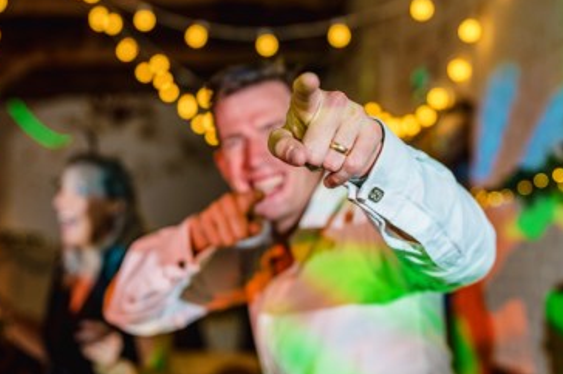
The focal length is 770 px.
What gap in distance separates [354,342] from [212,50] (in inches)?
325

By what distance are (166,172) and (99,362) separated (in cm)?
829

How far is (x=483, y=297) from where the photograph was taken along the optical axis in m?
3.77

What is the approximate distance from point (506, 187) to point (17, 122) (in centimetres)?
905

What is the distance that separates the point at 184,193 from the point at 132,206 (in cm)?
785

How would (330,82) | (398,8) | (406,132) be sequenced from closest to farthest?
(406,132) < (398,8) < (330,82)

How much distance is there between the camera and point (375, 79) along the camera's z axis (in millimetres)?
6392

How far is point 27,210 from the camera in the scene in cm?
1055

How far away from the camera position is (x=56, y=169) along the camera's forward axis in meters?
10.6

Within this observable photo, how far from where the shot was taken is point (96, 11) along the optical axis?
5.71 meters

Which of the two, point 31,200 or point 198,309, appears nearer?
point 198,309

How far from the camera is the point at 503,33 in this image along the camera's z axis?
3.51 meters

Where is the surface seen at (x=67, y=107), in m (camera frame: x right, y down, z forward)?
(-3.08, -1.14, 10.94)

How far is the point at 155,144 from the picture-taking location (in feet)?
35.9

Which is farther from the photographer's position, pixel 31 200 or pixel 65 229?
pixel 31 200

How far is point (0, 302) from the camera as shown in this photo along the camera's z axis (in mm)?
3144

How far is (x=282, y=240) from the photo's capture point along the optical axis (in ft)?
5.18

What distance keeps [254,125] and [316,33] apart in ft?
22.3

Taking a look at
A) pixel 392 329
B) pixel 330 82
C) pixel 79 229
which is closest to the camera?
pixel 392 329

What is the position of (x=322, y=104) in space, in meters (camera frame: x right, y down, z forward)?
(0.05, -0.10, 0.95)

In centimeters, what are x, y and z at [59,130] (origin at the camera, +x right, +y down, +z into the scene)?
(-315, -80, 1082)

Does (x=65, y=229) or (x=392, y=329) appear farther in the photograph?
(x=65, y=229)

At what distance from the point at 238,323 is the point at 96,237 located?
6.02 metres
